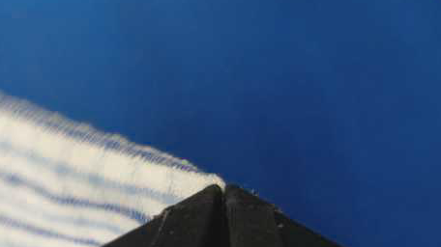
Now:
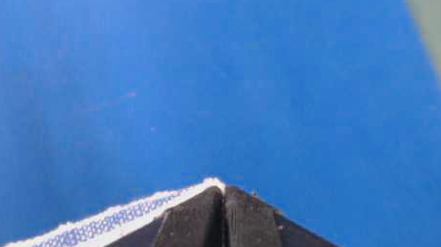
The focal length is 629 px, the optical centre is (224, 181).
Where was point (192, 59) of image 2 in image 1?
[255, 48]
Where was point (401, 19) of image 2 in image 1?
[432, 5]
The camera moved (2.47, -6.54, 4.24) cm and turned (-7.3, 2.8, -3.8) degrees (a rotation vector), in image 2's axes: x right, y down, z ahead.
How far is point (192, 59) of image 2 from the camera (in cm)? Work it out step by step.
Same point in image 1: (255, 48)
Lens distortion: small
With the camera's turn undone = (255, 48) rotated by (7.3, -2.8, 3.8) degrees = (237, -37)
Shift in y = -37 - 59 = -96 px
Pixels from centre = -37 - 181 = -218 px
Depth = (focal length · move down - pixels from centre · move ahead) / shift = (629 · (-6.54) - (-218) · 4.24) / (-96) = (-4113.66 - (-924.32)) / (-96) = -3189.34 / (-96) = 33.2 cm
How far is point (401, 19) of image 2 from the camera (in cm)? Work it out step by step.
Same point in image 1: (432, 5)
Lens distortion: small
With the camera's turn undone = (432, 5) rotated by (7.3, -2.8, 3.8) degrees = (421, -68)
Shift in y = -68 - 19 = -87 px
Pixels from centre = -68 - 181 = -249 px
Depth = (focal length · move down - pixels from centre · move ahead) / shift = (629 · (-6.54) - (-249) · 4.24) / (-87) = (-4113.66 - (-1055.76)) / (-87) = -3057.9 / (-87) = 35.1 cm
